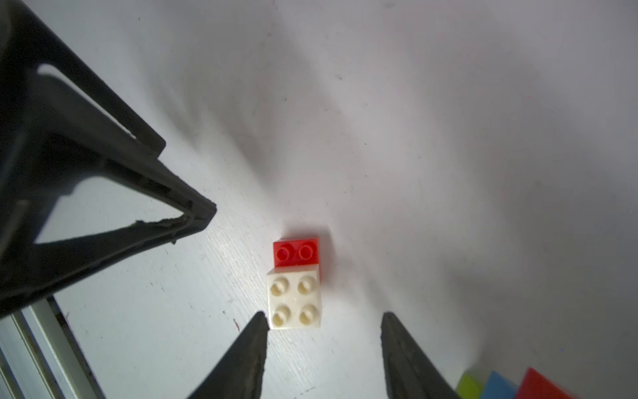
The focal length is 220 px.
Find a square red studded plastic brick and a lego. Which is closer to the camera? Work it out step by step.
Square red studded plastic brick: pixel (297, 252), depth ~ 16.1 cm
Lego: pixel (293, 281), depth ~ 13.8 cm
Compare the depths: 13.8 < 16.1
Closer: lego
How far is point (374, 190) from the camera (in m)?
0.17
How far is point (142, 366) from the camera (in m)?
0.18
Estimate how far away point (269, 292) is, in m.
0.14
